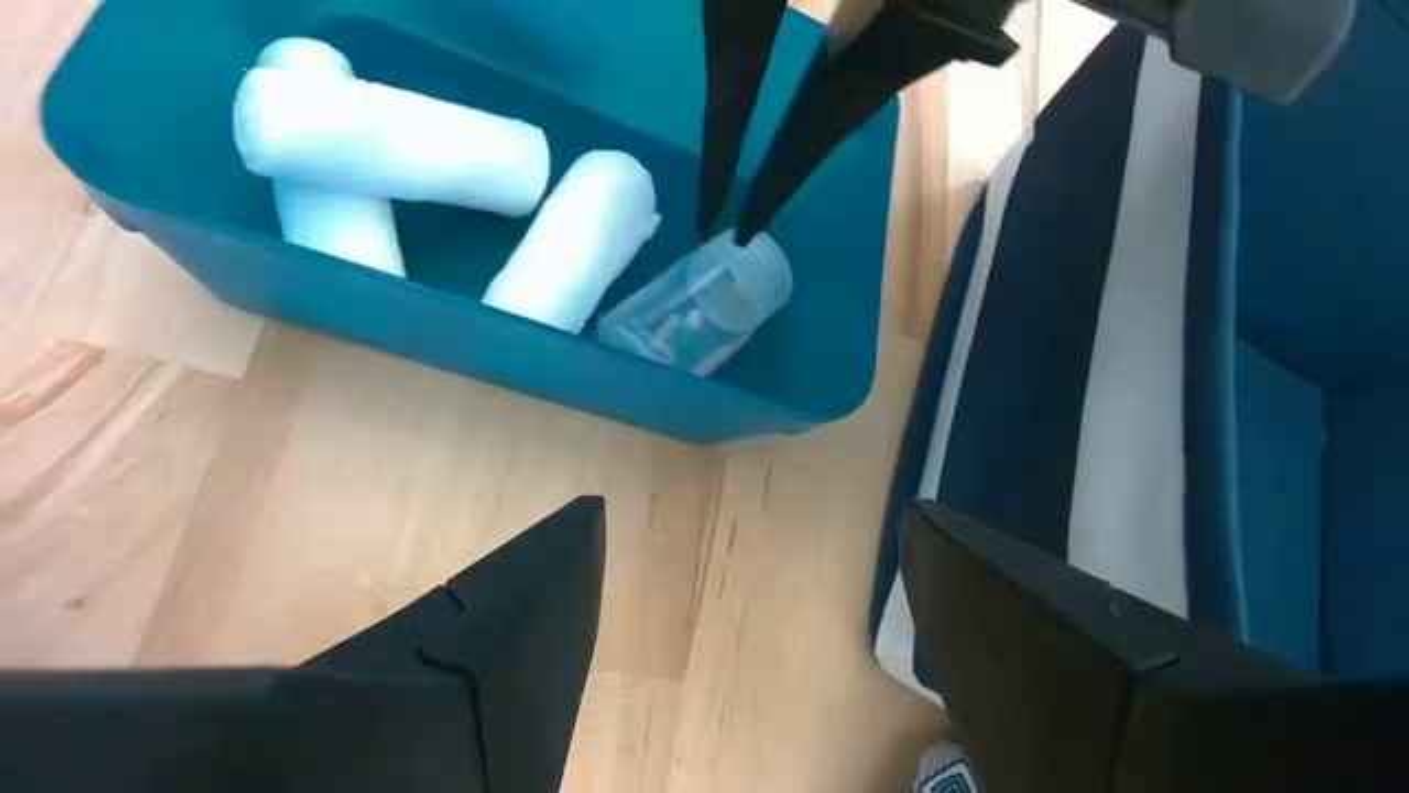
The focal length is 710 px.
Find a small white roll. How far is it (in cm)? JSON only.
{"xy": [595, 223], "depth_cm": 21.6}
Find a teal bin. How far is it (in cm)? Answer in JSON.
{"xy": [569, 64], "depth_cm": 24.2}
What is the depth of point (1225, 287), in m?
0.145
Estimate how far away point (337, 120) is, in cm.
17.7
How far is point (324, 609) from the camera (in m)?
0.187
